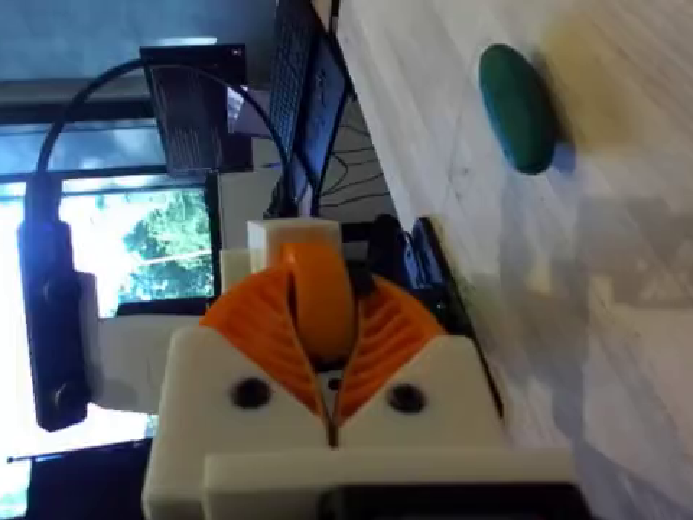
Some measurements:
Depth estimate for the spot at (493, 49), please. (in millimetres)
Answer:
321 millimetres
Say the depth of the spot at (3, 382). (in millimetres)
Answer:
2524 millimetres
Which is further into the scene, the spot at (247, 345) or the spot at (217, 113)?
Answer:
the spot at (217, 113)
Has the spot at (589, 57) got more than 130 millimetres of space between it and the camera? Reply YES or NO.
Answer:
YES
Which lies at a shorter distance from the camera: the spot at (62, 78) or the spot at (116, 340)?
Answer:
the spot at (116, 340)
I'd like to know the distance between the spot at (62, 78) and the spot at (217, 113). (in millimetres)
Answer:
1554 millimetres
